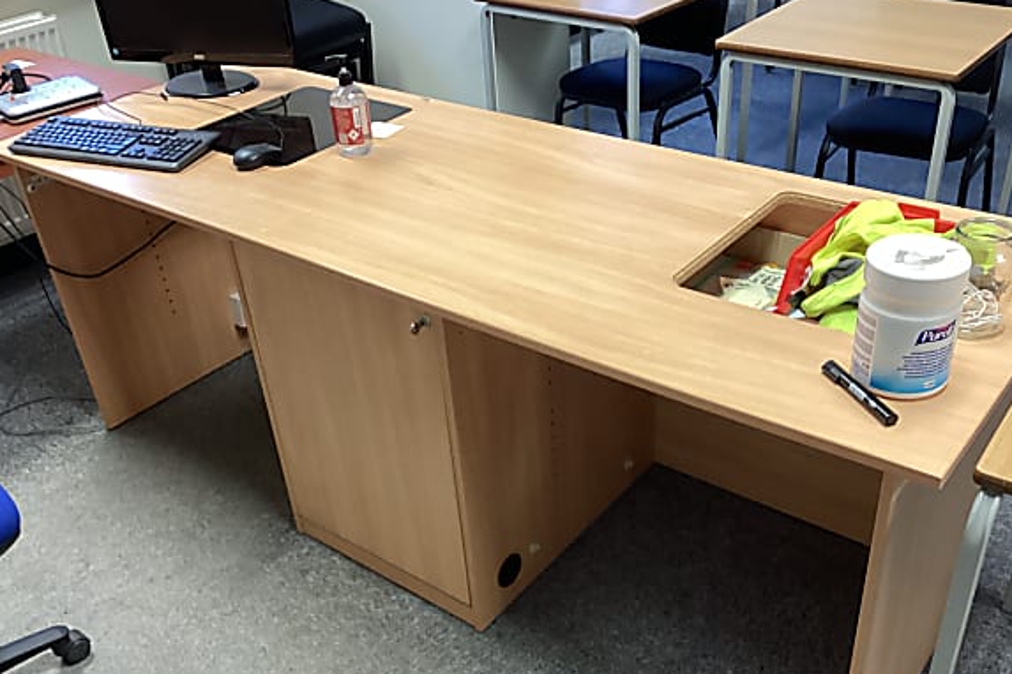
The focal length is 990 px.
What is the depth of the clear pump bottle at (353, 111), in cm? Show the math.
Opposite edges: (344, 66), (354, 156)
Physical size across the line of sight ≈ 17.9 cm
Size in pixels = √((354 − 344)² + (156 − 66)²) = 91 px
Distance from the camera = focal length × physical size / size in pixels = 990 × 17.9 / 91 = 194.7 cm
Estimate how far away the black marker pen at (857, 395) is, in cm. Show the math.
Opposite edges: (823, 362), (896, 424)
Physical size across the line of sight ≈ 11.8 cm
Size in pixels = √((896 − 823)² + (424 − 362)²) = 96 px
Distance from the camera = focal length × physical size / size in pixels = 990 × 11.8 / 96 = 121.7 cm
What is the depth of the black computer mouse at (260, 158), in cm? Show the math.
Opposite edges: (233, 163), (282, 148)
Physical size across the line of sight ≈ 10.3 cm
Size in pixels = √((282 − 233)² + (163 − 148)²) = 51 px
Distance from the camera = focal length × physical size / size in pixels = 990 × 10.3 / 51 = 199.9 cm
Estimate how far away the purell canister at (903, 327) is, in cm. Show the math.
Opposite edges: (922, 233), (898, 399)
Physical size across the line of sight ≈ 19.9 cm
Size in pixels = √((922 − 898)² + (399 − 233)²) = 168 px
Distance from the camera = focal length × physical size / size in pixels = 990 × 19.9 / 168 = 117.3 cm
